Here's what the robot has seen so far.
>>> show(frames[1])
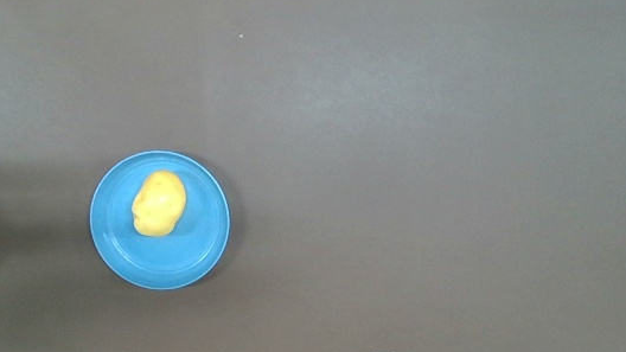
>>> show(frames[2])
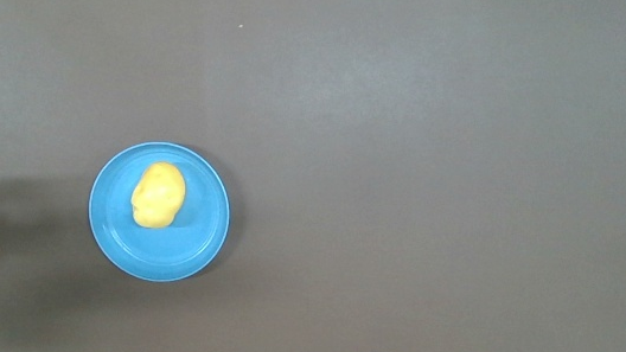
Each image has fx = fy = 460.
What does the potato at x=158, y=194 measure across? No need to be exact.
0.06 m.
